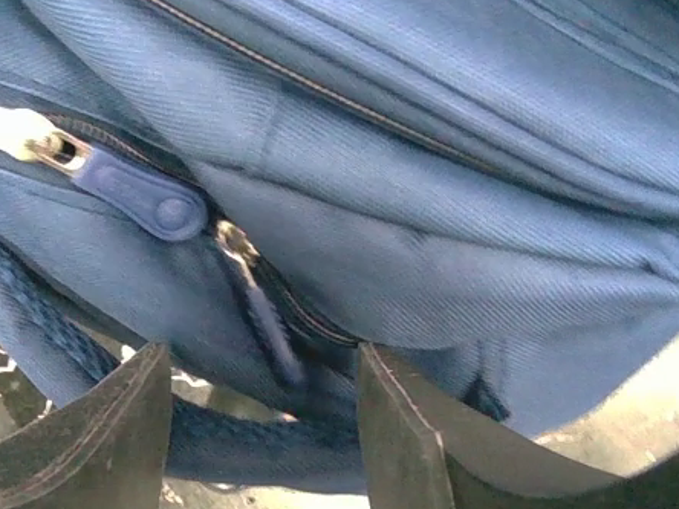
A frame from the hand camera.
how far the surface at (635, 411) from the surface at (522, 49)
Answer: 20.7 centimetres or so.
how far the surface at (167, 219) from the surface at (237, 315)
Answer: 2.8 centimetres or so.
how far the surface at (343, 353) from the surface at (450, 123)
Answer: 5.7 centimetres or so.
